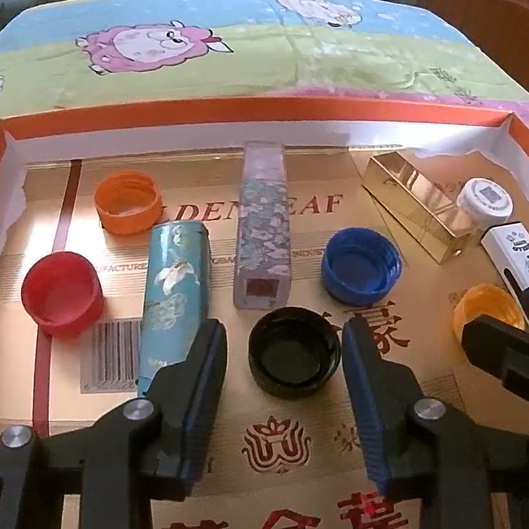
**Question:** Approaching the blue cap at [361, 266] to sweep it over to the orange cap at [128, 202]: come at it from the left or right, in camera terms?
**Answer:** right

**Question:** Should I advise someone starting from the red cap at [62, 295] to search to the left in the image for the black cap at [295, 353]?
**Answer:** no

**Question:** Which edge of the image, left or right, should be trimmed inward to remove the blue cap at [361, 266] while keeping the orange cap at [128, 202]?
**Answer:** right

